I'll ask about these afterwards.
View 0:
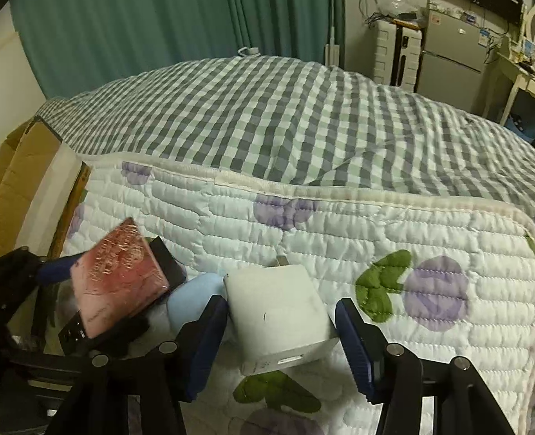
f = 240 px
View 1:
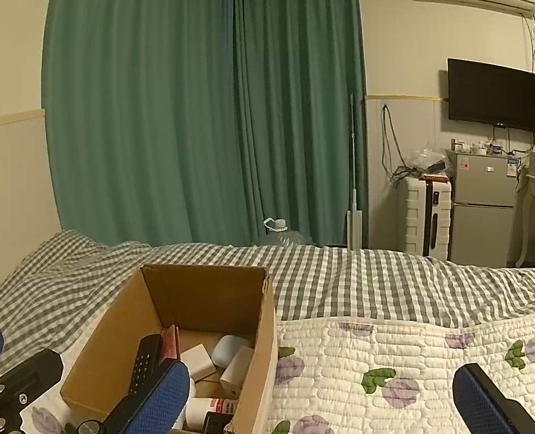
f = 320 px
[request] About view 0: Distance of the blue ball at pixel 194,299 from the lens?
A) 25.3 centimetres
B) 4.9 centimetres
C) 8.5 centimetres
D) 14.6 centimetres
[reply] D
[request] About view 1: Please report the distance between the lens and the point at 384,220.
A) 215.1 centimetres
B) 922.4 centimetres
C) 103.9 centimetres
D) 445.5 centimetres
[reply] A
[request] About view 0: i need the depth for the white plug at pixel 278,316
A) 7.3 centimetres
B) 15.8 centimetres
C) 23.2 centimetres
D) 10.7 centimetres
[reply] D
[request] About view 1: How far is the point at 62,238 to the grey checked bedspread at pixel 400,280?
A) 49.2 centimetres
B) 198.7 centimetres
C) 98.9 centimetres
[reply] C
